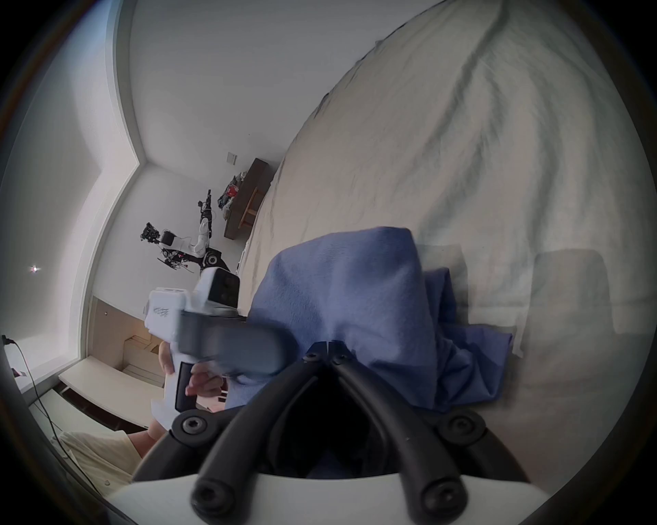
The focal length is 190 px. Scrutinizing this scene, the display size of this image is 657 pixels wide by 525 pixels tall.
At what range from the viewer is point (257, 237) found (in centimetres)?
80.7

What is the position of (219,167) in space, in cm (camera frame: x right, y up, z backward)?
(-122.4, 107.8, -179.9)

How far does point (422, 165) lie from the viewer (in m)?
0.140

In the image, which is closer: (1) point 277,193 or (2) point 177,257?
(1) point 277,193

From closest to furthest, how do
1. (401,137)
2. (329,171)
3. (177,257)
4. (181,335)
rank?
(181,335) → (401,137) → (329,171) → (177,257)

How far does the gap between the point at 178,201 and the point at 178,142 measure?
0.801 meters

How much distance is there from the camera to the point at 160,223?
1799 mm

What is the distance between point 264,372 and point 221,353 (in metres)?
0.036

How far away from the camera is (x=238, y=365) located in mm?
113

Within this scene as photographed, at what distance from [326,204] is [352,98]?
40.5 cm

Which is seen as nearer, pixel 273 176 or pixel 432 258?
pixel 432 258

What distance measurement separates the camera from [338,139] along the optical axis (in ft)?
1.173

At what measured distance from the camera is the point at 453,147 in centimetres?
11.3

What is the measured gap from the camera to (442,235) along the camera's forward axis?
0.109 metres

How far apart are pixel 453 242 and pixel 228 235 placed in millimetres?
2466

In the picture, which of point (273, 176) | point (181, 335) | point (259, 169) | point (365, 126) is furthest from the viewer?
point (273, 176)

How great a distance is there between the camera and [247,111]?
3.628 ft

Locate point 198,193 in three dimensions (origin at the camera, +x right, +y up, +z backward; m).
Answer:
(-1.703, 0.910, -2.078)

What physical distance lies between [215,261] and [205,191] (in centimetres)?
121.3

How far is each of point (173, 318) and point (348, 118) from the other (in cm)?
48.7

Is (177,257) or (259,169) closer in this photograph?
(177,257)

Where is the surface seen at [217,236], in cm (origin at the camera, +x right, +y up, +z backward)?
(-142.3, 34.5, -221.0)

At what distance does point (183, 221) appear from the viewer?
1.957 meters
